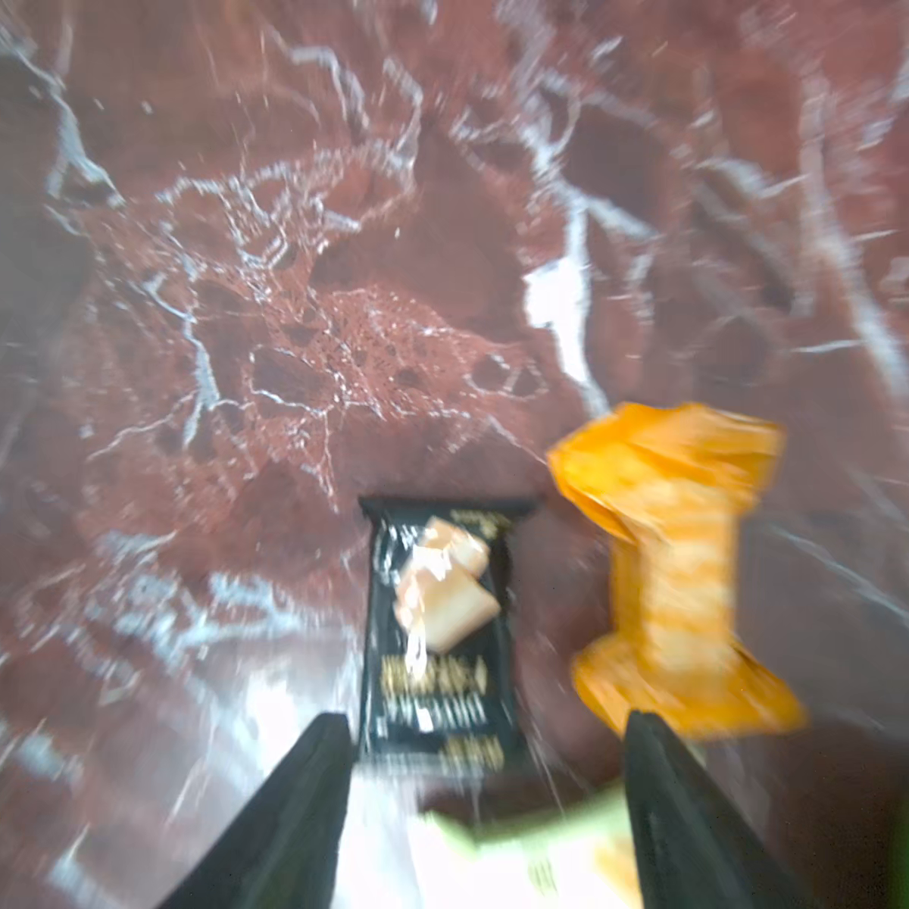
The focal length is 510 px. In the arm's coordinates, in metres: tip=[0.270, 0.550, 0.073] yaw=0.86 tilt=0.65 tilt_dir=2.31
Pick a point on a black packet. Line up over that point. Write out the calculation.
Black packet: pixel (441, 620)
Spot straight below the gripper: (472, 675)
Offset right in the image ≈ -0.010 m
Offset up in the image ≈ 0.014 m
Image right, in the arm's axes = (cos(yaw), sin(yaw)) = (cos(0.86), sin(0.86)) = (0.652, 0.758)
Image up, in the arm's axes = (-sin(yaw), cos(yaw)) = (-0.758, 0.652)
Move = offset right × image right + offset up × image up = -0.010 × (0.652, 0.758) + 0.014 × (-0.758, 0.652) = (-0.017, 0.002) m
Goal = tip + move = (0.270, 0.550) + (-0.017, 0.002) = (0.253, 0.552) m
Distance to move = √((-0.017)² + 0.002²) = 0.017 m
Lined up before the move (within 0.02 m)? 0.017 < 0.02, so yes
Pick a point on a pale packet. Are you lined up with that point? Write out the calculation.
Pale packet: pixel (526, 844)
Spot straight below the gripper: (472, 675)
Offset right in the image ≈ 0.015 m
Offset up in the image ≈ -0.040 m
Image right, in the arm's axes = (cos(yaw), sin(yaw)) = (cos(0.86), sin(0.86)) = (0.652, 0.758)
Image up, in the arm's axes = (-sin(yaw), cos(yaw)) = (-0.758, 0.652)
Move = offset right × image right + offset up × image up = 0.015 × (0.652, 0.758) + (-0.040) × (-0.758, 0.652) = (0.040, -0.015) m
Goal = tip + move = (0.270, 0.550) + (0.040, -0.015) = (0.310, 0.535) m
Distance to move = √(0.040² + (-0.015)²) = 0.043 m
Lined up (within 0.02 m)? 0.043 ≥ 0.02, so no
